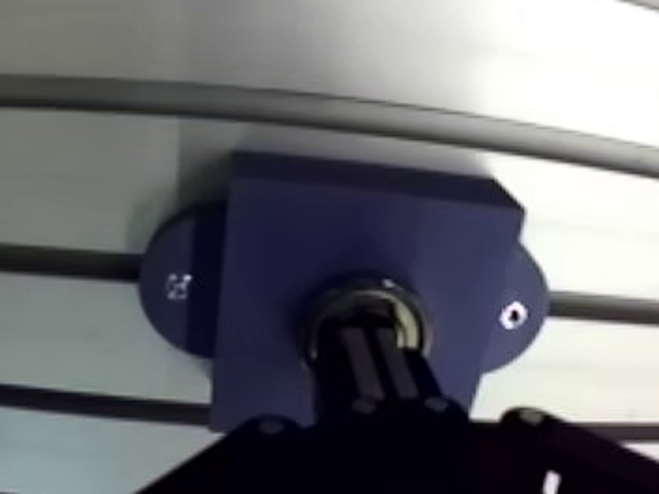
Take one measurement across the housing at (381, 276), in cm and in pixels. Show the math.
True size ~ 11.3 cm
Endpoints: (141, 300), (534, 261)
Apparent size = sqrt((534 - 141)**2 + (300 - 261)**2) = 395 px
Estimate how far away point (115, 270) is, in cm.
21.1
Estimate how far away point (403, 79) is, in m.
0.18
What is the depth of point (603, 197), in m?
0.19
